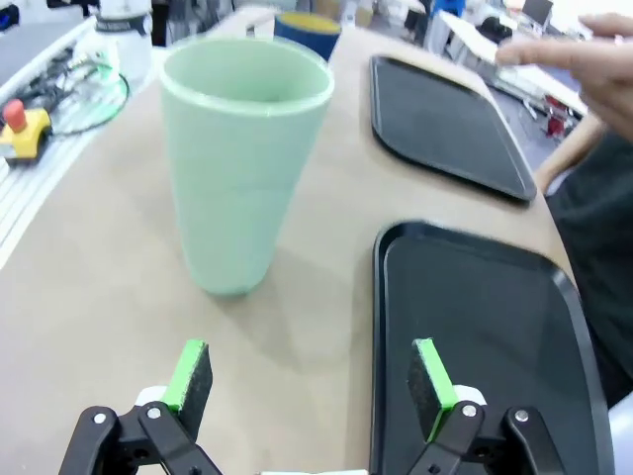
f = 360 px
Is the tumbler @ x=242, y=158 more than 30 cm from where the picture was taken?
No.
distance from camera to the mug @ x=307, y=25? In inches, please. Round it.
14
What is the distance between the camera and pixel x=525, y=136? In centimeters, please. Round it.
272
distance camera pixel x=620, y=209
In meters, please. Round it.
0.32
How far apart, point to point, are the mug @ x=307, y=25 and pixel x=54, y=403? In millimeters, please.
437
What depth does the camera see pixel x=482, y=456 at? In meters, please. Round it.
0.08
